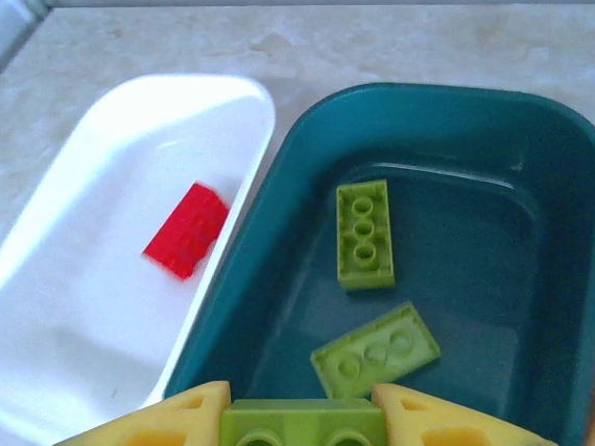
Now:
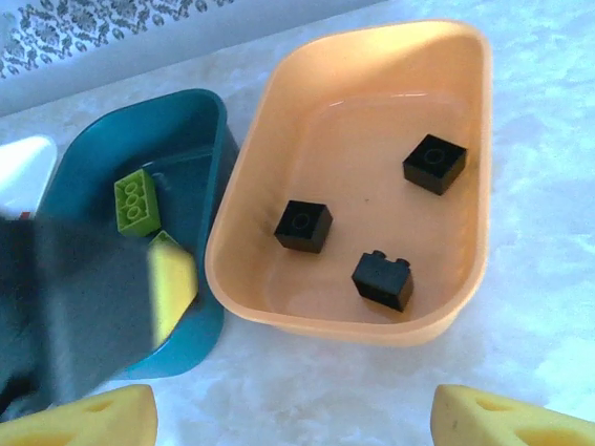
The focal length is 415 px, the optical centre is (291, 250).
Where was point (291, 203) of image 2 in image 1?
out of view
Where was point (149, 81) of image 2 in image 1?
[387, 21]
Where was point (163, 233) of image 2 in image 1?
[409, 307]
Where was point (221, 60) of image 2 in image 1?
[514, 23]
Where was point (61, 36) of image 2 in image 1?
out of view
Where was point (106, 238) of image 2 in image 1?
moved
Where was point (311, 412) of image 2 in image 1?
out of view
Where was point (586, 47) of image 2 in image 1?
out of view
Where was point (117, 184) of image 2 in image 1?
[340, 190]
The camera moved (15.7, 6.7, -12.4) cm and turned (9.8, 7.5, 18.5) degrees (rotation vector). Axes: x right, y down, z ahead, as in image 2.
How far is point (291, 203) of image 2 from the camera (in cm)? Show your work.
Match in image 1: out of view, so can't triangulate
Estimated depth ≈ 31.1 cm
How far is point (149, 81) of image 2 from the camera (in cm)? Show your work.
Match in image 1: (387, 21)
Lens distortion: small
Without the rotation = (387, 21) rotated by (-9.8, -7.5, -18.5) degrees = (267, 99)
Shift in x = 267 − 149 = 118 px
Pixels from centre = 267 − 291 = -24 px
Depth = (focal length × move right − pixels from centre × move ahead) / shift = (415 × 15.7 − (-24) × (-12.4)) / 118 = (6515.5 − 297.6) / 118 = 6217.9 / 118 = 52.7 cm
